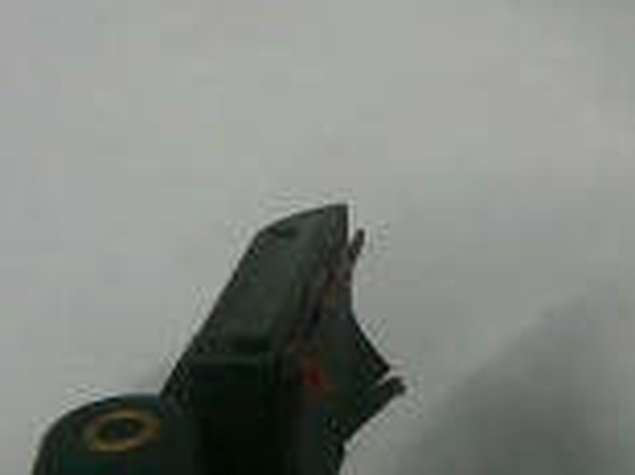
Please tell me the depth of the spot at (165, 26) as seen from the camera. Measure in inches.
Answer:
Around 6.8 inches
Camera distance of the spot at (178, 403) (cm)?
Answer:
Around 7.3 centimeters
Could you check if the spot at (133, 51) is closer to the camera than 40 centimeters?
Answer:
Yes
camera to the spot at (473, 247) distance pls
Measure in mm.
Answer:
Around 139 millimeters
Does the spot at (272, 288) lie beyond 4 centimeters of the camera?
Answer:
Yes
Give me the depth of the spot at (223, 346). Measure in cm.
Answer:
Around 7.4 centimeters
